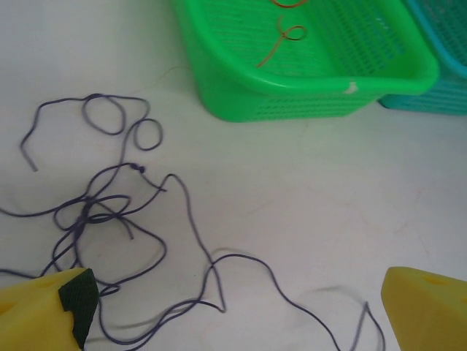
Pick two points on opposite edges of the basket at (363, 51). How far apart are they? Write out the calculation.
Physical span: about 24.5 cm
Edges: (190, 61), (435, 61)
Apparent span = 435 - 190 = 245 px
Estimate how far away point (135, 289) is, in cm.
19.5
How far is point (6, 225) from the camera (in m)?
0.185
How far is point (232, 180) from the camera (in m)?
0.259
